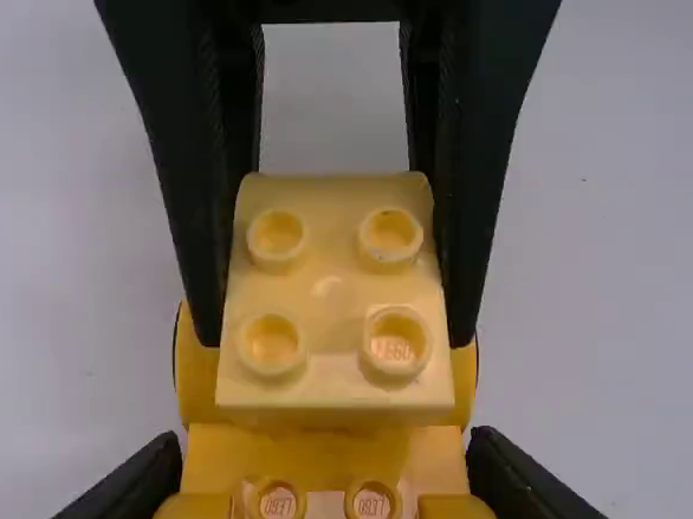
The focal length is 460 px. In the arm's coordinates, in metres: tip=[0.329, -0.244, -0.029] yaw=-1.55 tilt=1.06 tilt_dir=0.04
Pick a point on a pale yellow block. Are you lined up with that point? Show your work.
Pale yellow block: at (326, 290)
Going straight down, the gripper lands at: (327, 455)
Error right in the picture ≈ 0.002 m
Error up in the picture ≈ 0.016 m
Picture right, in the arm's axes = (cos(yaw), sin(yaw)) = (cos(-1.55), sin(-1.55)) = (0.021, -1.000)
Picture up, in the arm's axes = (-sin(yaw), cos(yaw)) = (1.000, 0.021)
Move = error right × picture right + error up × picture up = 0.002 × (0.021, -1.000) + 0.016 × (1.000, 0.021) = (0.016, -0.002) m
Target = tip + move = (0.329, -0.244) + (0.016, -0.002) = (0.345, -0.246) m
Length of the move = √(0.016² + (-0.002)²) = 0.016 m
Lined up (within 0.02 m)? 0.016 < 0.02, so yes
